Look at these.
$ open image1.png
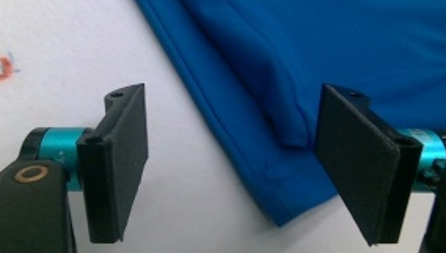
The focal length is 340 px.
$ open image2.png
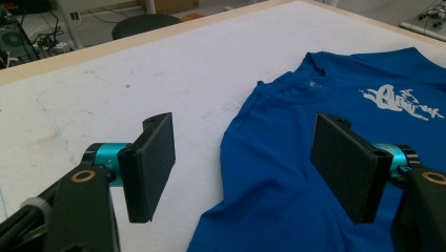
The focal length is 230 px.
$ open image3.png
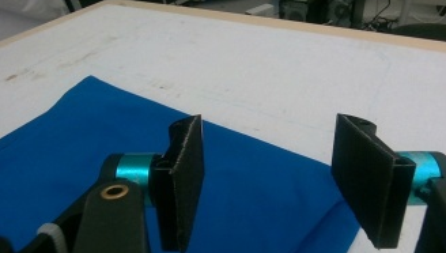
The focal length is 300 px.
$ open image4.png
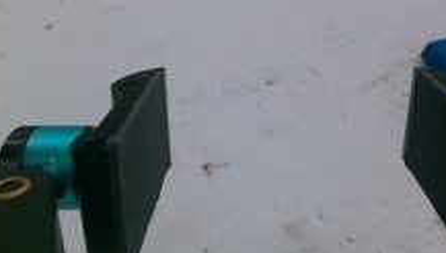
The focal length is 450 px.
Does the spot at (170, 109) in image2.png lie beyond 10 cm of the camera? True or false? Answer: True.
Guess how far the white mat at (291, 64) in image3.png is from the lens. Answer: 36.9 cm.
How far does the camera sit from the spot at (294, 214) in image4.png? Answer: 20.7 cm.
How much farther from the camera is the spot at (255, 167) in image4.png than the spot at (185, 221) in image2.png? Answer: 4.7 cm.
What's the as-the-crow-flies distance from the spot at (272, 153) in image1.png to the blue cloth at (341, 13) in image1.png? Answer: 10.6 cm.
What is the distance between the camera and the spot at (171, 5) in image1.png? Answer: 15.0 cm.
